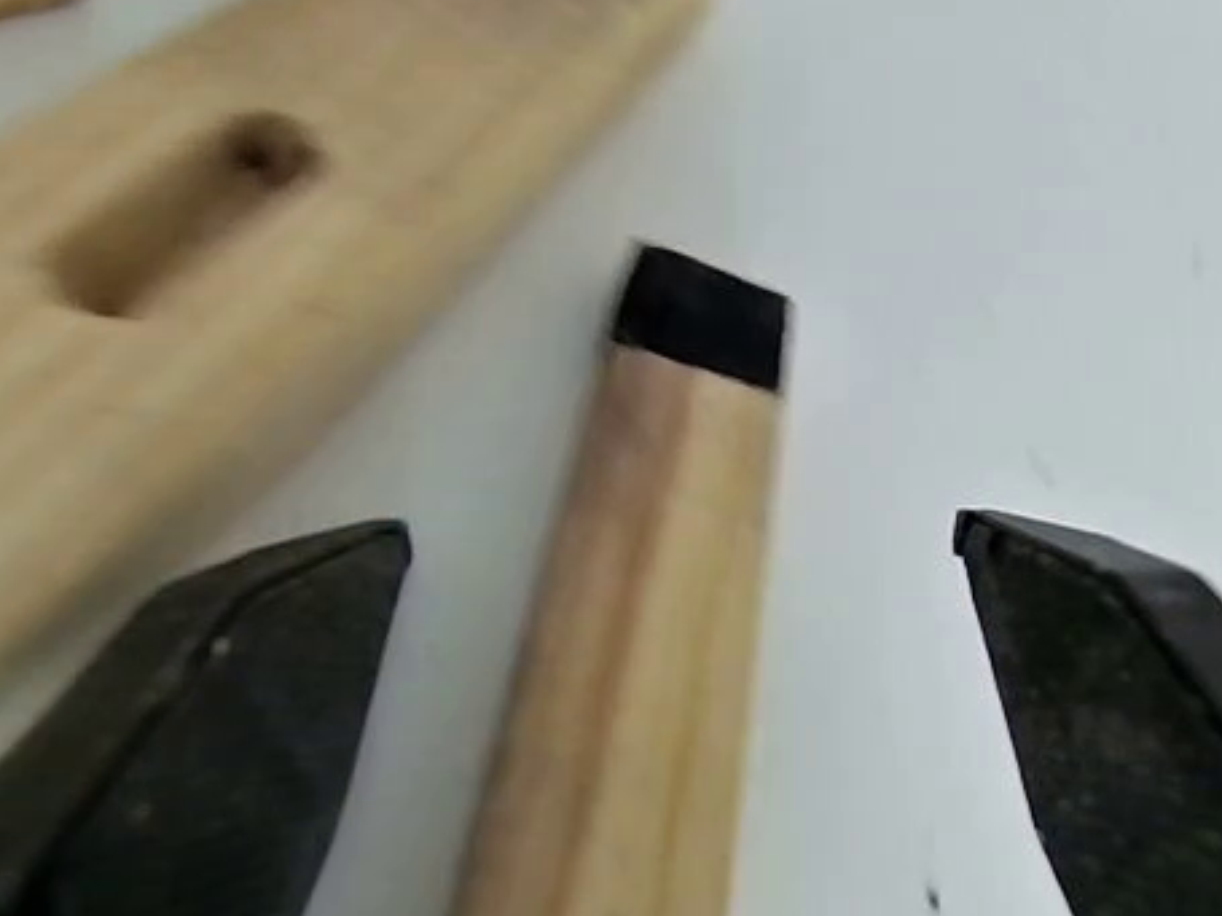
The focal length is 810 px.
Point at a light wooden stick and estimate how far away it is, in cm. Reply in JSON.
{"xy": [597, 877], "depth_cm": 8.1}
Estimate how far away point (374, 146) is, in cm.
10.1
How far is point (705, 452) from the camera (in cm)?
10.5
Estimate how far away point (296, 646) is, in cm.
7.4
